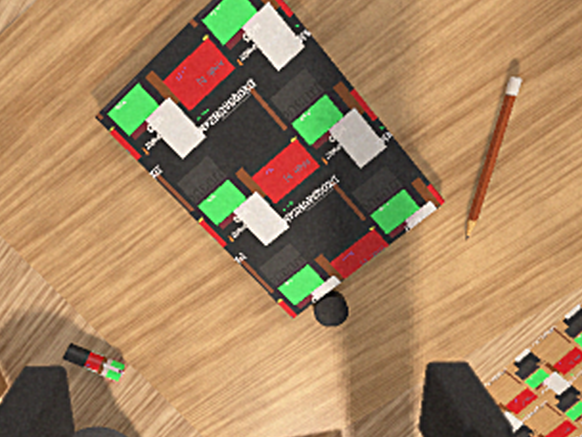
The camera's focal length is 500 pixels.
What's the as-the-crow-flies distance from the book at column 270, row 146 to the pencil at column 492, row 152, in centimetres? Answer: roughly 16.2 centimetres
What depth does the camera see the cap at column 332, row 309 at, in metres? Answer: Roughly 0.403 metres.
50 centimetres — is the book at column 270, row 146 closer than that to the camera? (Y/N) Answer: Y
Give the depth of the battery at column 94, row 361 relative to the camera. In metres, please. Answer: Approximately 0.403 metres.
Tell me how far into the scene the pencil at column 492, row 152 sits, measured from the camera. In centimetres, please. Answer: Estimated at 37.5 centimetres.
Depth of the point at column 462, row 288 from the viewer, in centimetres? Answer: It's roughly 42.0 centimetres from the lens.
